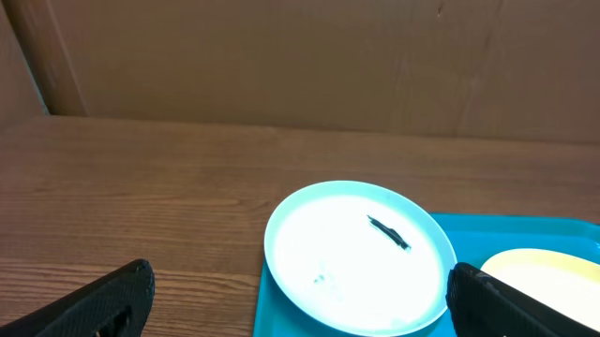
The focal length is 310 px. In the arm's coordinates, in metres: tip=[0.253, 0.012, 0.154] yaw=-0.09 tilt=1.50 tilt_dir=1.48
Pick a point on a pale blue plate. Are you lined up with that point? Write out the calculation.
Pale blue plate: pixel (347, 253)
Where the gripper would land if lowered straight down: below the image
Offset right in the image ≈ 0.058 m
Offset up in the image ≈ 0.163 m
Image right, in the arm's axes = (cos(yaw), sin(yaw)) = (cos(-0.09), sin(-0.09)) = (0.996, -0.090)
Image up, in the arm's axes = (-sin(yaw), cos(yaw)) = (0.090, 0.996)
Move = offset right · image right + offset up · image up = 0.058 · (0.996, -0.090) + 0.163 · (0.090, 0.996) = (0.072, 0.157) m
New position = tip + move = (0.253, 0.012) + (0.072, 0.157) = (0.325, 0.169) m
Distance to move = √(0.072² + 0.157²) = 0.173 m
Lined up (within 0.02 m)? 0.173 ≥ 0.02, so no
